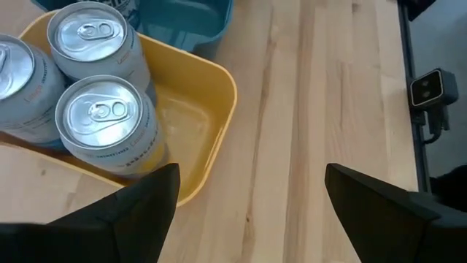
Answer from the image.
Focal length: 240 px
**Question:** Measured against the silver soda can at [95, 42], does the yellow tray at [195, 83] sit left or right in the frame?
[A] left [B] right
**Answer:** [B]

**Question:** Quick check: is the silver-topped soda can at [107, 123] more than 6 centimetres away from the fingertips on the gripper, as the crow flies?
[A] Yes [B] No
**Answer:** [A]

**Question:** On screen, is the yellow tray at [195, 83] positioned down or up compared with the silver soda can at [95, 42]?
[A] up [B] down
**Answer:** [B]

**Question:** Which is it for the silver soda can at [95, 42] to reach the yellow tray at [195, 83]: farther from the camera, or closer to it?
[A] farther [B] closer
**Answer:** [A]

